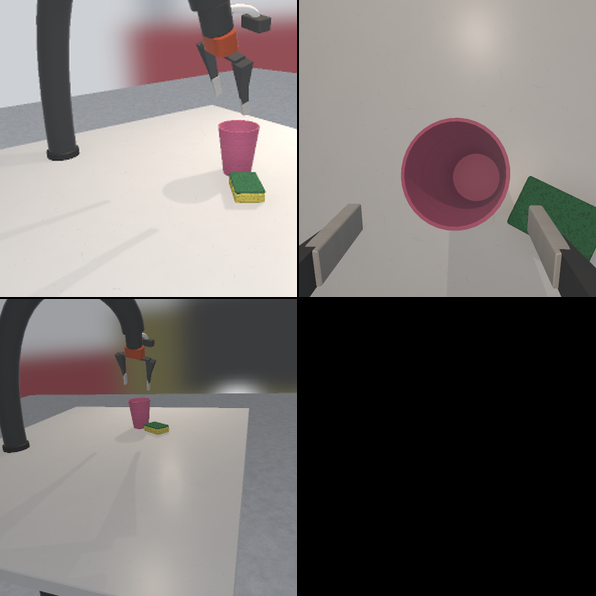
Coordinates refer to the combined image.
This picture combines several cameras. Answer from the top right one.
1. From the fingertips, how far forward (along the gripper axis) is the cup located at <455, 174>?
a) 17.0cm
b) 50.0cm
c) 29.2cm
a)
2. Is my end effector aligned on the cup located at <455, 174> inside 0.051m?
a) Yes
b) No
a)
